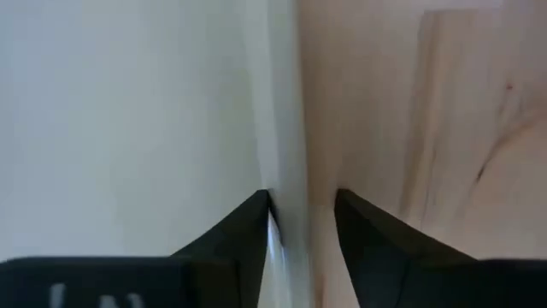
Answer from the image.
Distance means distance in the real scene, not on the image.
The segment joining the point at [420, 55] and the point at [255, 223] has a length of 0.07 meters.
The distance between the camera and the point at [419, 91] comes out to 0.08 meters.
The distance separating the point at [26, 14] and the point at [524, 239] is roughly 0.20 meters.
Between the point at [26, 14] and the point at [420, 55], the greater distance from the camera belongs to the point at [26, 14].
